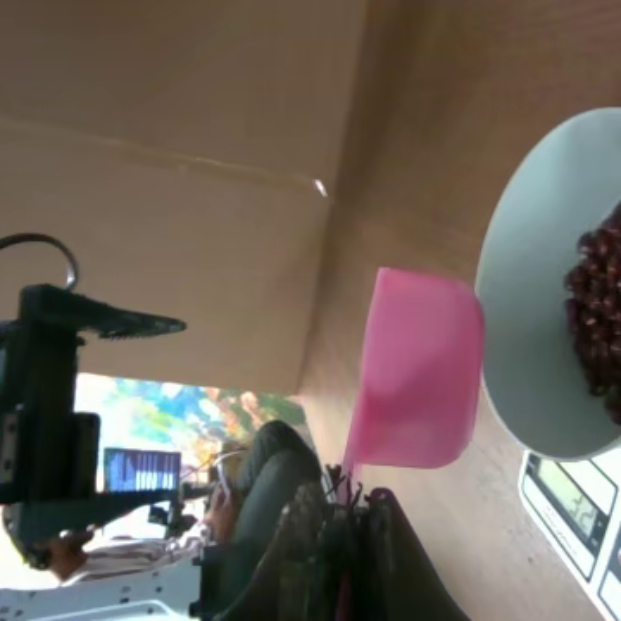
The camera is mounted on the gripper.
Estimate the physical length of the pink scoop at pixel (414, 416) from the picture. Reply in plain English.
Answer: I'd say 1.5 inches.
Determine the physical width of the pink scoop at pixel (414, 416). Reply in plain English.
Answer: Somewhere near 0.9 inches.
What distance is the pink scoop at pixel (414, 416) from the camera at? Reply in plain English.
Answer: I'd say 4.3 inches.
